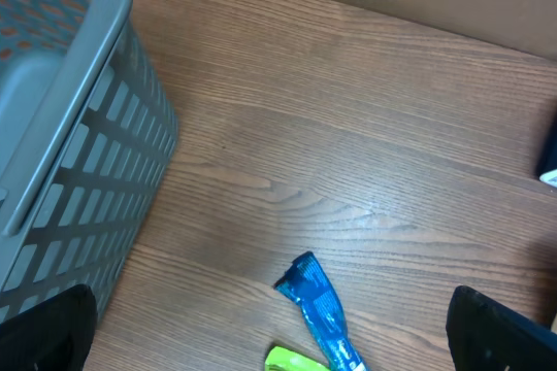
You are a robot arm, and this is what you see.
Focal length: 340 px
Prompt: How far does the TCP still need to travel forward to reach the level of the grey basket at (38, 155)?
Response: ~0.068 m.

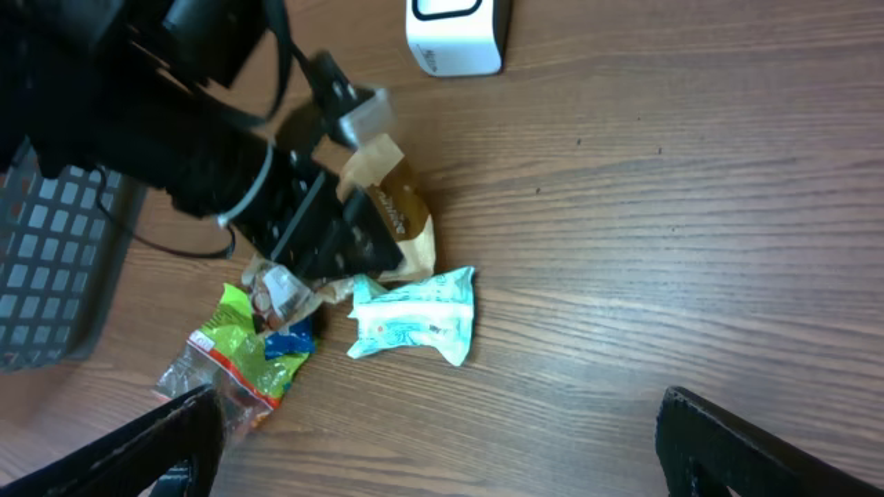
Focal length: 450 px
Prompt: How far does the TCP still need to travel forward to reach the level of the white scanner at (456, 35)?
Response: ~0.383 m.

